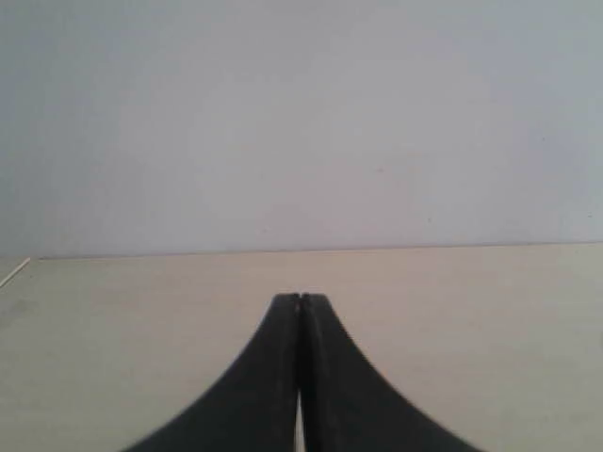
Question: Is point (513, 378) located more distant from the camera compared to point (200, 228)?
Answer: no

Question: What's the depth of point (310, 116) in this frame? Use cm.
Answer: 62.9cm

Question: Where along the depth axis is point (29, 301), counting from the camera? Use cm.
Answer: 59.4cm

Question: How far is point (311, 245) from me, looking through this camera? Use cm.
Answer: 71.4cm

